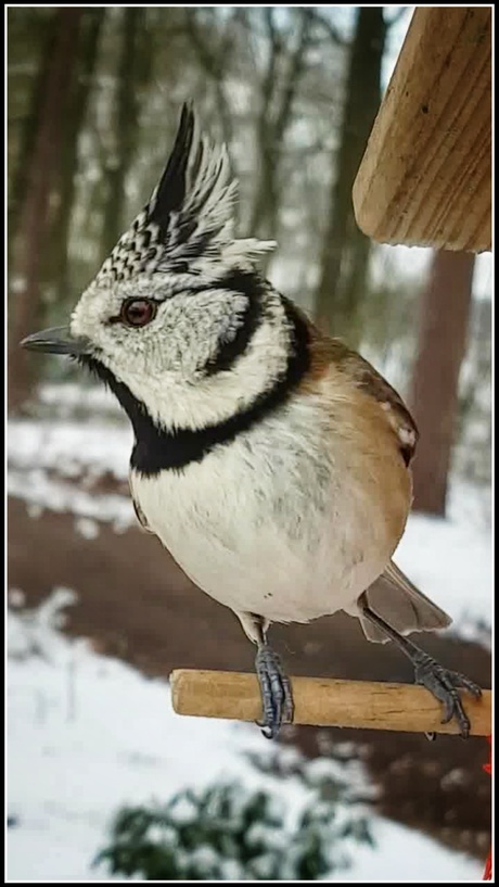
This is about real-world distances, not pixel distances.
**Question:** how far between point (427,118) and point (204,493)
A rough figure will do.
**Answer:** 58 millimeters.

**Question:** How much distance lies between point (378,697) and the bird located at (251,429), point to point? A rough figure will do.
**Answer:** 41 millimeters.

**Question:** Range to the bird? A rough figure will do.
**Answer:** 197 millimeters.

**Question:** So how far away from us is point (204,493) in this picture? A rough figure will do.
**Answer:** 196 millimeters.

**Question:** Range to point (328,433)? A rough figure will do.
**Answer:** 198 millimeters.

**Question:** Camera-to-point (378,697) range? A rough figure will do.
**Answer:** 198 millimeters.

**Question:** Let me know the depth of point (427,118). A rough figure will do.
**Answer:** 189 millimeters.

